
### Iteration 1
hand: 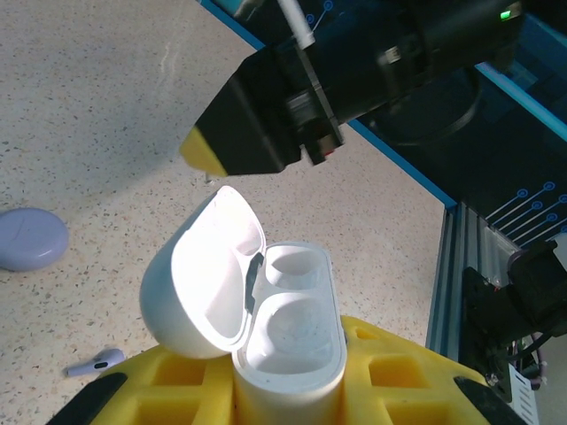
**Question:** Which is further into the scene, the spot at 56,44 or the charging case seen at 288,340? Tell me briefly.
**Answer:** I think the spot at 56,44.

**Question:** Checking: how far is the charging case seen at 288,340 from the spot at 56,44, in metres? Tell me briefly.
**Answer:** I get 0.486 metres.

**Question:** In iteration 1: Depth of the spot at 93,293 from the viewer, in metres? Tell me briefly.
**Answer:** The spot at 93,293 sits about 0.257 metres away.

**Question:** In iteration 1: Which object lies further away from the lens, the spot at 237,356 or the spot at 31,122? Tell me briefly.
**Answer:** The spot at 31,122 is the more distant one.


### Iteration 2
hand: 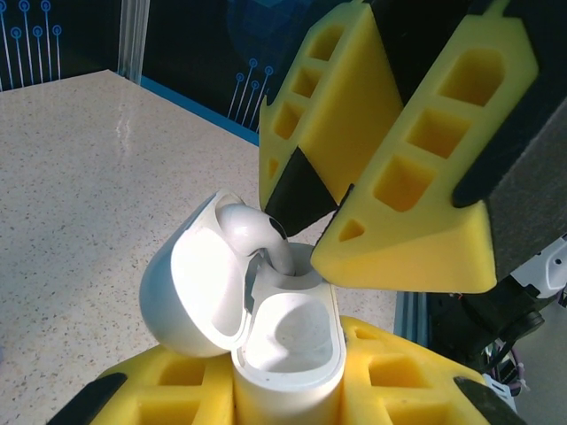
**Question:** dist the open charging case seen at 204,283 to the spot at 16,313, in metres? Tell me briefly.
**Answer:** Looks like 0.348 metres.

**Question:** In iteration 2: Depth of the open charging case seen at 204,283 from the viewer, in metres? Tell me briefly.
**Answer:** Around 0.063 metres.

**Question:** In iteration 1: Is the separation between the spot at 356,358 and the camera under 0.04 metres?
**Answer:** no


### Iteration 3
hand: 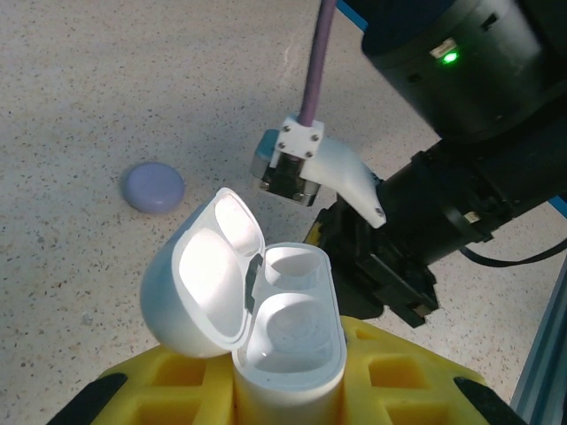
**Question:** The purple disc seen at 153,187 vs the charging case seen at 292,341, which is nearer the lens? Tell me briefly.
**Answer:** The charging case.

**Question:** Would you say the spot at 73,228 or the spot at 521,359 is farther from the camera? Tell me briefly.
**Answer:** The spot at 521,359 lies farther out.

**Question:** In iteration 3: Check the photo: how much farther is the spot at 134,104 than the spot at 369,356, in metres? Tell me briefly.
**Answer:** The spot at 134,104 is 0.289 metres farther back.

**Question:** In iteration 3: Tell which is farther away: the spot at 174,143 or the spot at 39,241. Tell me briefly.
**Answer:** It would be the spot at 174,143.


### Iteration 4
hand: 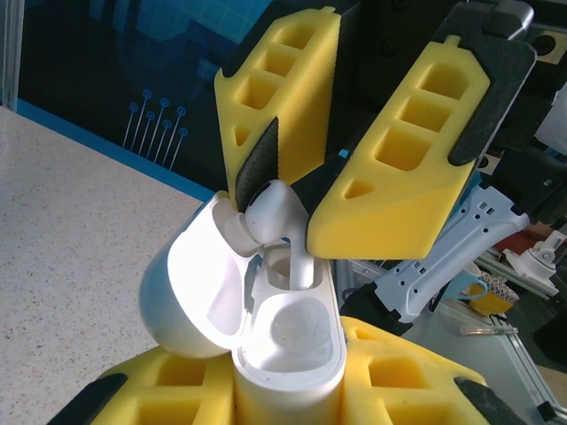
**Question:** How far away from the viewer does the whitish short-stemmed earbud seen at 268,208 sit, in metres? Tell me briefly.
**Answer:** 0.084 metres, roughly.

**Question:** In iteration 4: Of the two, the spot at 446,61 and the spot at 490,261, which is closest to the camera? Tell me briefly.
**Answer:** Closer: the spot at 446,61

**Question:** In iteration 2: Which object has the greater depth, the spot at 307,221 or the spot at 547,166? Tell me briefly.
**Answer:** I think the spot at 307,221.


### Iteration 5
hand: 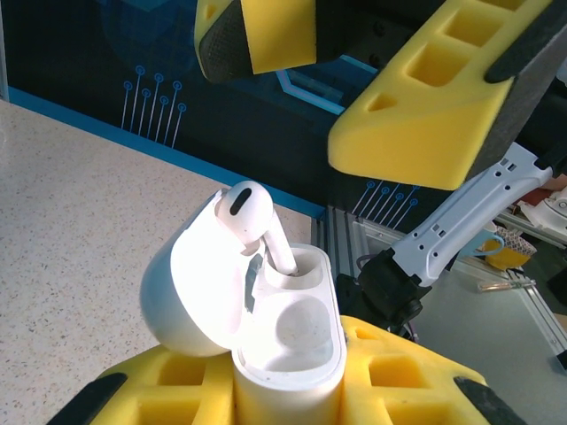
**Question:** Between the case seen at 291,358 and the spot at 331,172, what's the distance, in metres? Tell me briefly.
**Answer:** Estimated: 0.691 metres.

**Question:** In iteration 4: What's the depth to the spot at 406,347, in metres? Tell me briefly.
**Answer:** Looks like 0.072 metres.

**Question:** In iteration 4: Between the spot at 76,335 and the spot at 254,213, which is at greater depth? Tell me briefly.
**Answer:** The spot at 76,335 lies farther out.

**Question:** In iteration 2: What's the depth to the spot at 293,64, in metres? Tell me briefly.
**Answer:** Estimated at 0.102 metres.

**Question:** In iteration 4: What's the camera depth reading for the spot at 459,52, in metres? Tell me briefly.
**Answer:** That's 0.088 metres.

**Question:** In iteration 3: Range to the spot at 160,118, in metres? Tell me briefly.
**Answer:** I'd estimate 0.360 metres.

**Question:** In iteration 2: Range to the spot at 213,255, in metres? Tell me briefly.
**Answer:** Close to 0.072 metres.

